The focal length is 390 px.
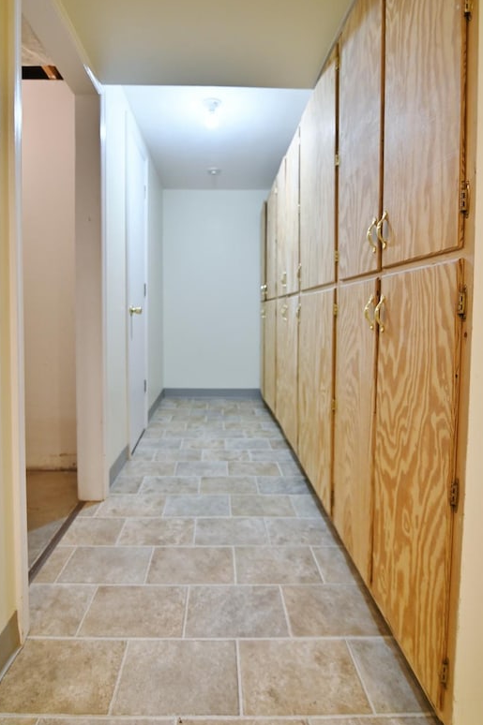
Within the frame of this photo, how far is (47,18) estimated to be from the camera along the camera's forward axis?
4.25 ft

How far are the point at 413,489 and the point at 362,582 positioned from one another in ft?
2.45

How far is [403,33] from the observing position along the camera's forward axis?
3.20 ft

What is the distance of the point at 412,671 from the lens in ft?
3.87

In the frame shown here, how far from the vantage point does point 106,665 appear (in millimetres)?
1174

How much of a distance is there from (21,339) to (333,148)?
1.41 m

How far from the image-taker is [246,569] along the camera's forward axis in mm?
1614

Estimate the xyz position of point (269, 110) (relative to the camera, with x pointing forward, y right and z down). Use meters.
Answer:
(2.74, 0.21, -1.89)

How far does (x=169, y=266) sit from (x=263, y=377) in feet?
5.94

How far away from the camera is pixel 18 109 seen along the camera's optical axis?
109cm

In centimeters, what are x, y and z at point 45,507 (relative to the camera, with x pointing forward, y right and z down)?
(209, -104, 75)

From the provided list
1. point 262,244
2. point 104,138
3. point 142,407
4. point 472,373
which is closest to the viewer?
point 472,373

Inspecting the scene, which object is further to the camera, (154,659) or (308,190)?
(308,190)

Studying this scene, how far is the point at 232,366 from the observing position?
16.3 feet

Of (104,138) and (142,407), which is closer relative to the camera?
(104,138)

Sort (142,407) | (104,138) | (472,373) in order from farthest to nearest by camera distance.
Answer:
(142,407) → (104,138) → (472,373)

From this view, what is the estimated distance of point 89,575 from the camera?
1556mm

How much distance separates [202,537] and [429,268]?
4.89ft

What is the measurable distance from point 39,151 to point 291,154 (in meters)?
1.63

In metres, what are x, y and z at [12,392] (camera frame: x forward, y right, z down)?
(1.14, -0.68, 0.08)

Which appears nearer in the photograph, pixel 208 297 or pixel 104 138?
pixel 104 138

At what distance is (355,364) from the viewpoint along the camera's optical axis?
4.68 ft

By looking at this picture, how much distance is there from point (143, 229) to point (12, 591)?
2.69 metres
